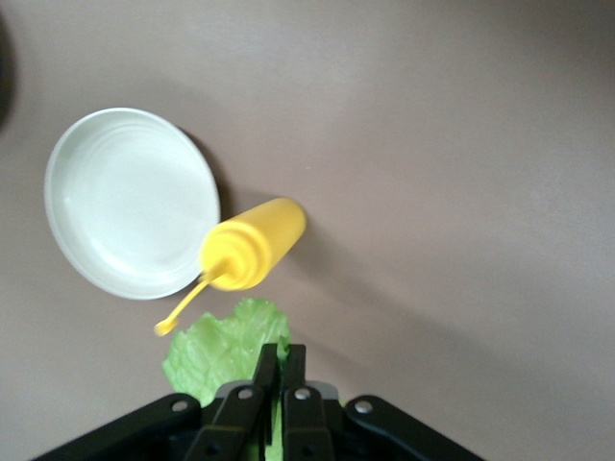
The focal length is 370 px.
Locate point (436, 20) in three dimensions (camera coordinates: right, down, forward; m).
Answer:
(0.108, -0.181, 0.315)

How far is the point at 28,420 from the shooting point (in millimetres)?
503

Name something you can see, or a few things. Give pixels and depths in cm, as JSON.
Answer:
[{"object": "lettuce", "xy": [217, 351], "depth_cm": 15.7}]

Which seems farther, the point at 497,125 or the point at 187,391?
the point at 497,125

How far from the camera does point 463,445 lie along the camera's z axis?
15.31 inches

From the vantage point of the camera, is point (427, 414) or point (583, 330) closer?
point (583, 330)

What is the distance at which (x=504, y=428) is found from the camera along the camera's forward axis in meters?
0.378

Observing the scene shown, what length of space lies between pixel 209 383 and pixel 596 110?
35.9 cm

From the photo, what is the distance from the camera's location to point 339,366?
39.7 cm

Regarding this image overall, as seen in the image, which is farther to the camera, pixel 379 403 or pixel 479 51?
pixel 479 51

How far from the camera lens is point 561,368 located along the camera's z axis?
13.97 inches

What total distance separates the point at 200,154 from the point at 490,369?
36.3 cm

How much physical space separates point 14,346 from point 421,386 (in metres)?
0.511

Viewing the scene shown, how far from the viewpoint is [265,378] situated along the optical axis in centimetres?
13.0

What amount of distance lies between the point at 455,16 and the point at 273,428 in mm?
339

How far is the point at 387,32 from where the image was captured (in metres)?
0.324

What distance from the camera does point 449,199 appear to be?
1.123 feet

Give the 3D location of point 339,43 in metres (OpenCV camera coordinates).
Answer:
(0.027, -0.170, 0.334)
